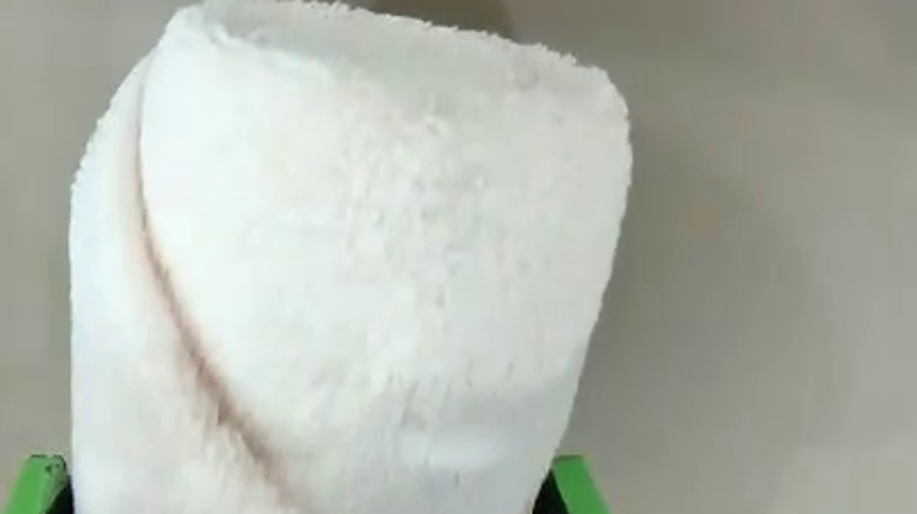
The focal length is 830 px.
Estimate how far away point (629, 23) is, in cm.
13.2
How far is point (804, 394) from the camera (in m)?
0.148
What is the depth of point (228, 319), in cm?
9.0
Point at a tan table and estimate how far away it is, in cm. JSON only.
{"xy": [797, 7], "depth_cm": 12.2}
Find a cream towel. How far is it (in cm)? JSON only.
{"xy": [342, 326], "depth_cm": 8.7}
